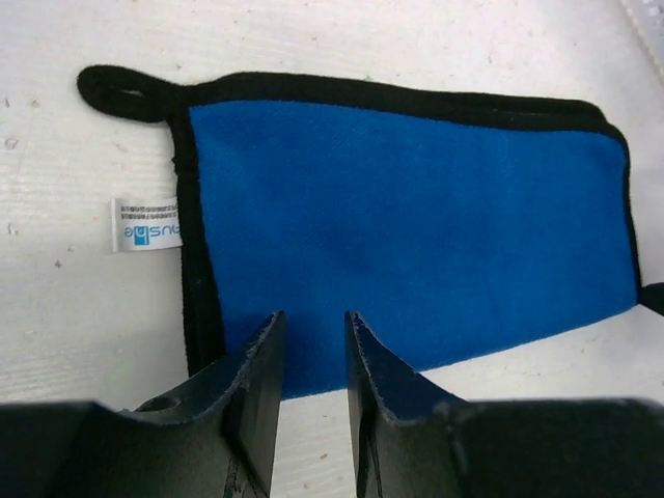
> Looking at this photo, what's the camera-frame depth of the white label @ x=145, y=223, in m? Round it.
0.16 m
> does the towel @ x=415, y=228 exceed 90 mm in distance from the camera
yes
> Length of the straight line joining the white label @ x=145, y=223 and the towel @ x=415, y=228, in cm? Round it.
12 cm
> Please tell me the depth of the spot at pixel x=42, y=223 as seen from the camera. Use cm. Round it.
15 cm
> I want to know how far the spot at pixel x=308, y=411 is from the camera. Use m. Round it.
0.19 m
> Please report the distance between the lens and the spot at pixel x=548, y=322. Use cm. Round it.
25 cm
